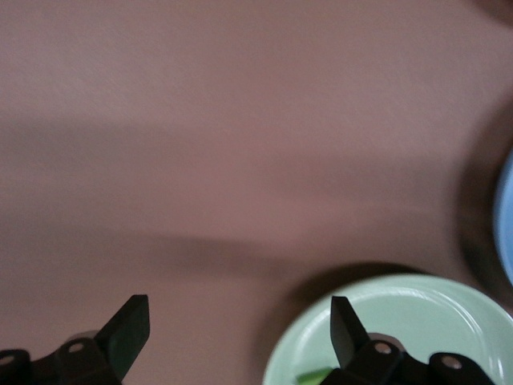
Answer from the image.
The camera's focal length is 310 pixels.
Would you say the green plate at column 435, row 314 sits to the left of the claw?
a) No
b) Yes
a)
Which side should the gripper move toward to decrease its distance from the blue plate at column 501, row 238?
a) left
b) right
b)
To land on the green plate at column 435, row 314, should the blue plate at column 501, row 238 move up or down on screen?
a) up
b) down
b)
